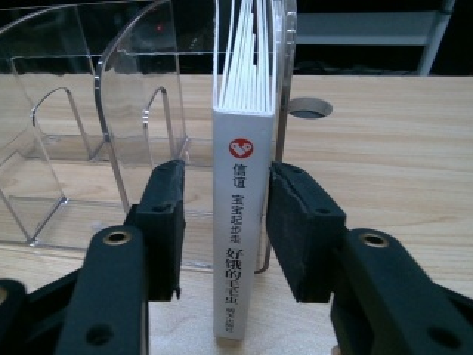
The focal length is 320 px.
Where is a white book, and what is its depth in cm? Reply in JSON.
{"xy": [246, 88], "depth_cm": 8.0}
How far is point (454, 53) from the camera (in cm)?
169.4
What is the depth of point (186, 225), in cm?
23.0
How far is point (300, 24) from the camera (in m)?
1.516
